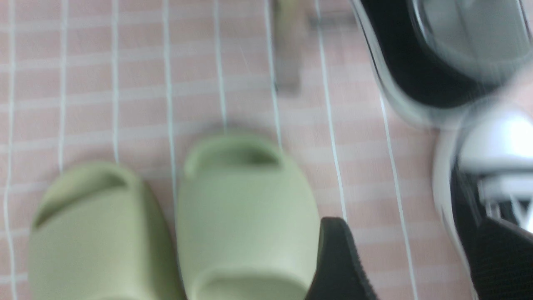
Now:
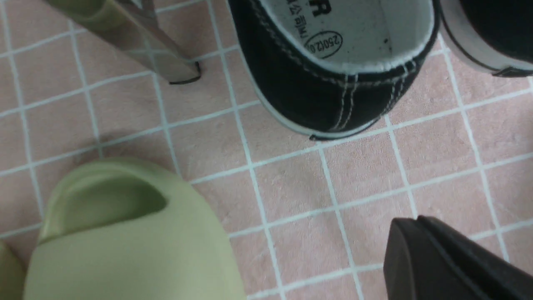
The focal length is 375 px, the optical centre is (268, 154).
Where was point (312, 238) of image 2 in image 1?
[374, 201]
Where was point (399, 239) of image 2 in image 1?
on the gripper
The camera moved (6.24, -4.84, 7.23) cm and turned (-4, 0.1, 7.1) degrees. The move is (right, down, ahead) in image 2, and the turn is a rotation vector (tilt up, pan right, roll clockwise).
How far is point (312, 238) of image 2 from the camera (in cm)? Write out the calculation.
In image 1: (374, 201)
Lens distortion: small
Without the rotation = (374, 201) rotated by (4, -0.1, -7.1) degrees = (376, 161)
Disparity in y = 161 - 238 = -77 px
Pixels from centre = 161 - 154 = 7 px
Depth = (focal length · move down - pixels from centre · move ahead) / disparity = (375 · (-4.84) - 7 · 7.23) / (-77) = (-1815 - 50.61) / (-77) = -1865.61 / (-77) = 24.2 cm
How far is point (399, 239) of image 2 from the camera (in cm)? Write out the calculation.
In image 1: it moves with the camera, so can't triangulate
Depth ≈ 10.3 cm
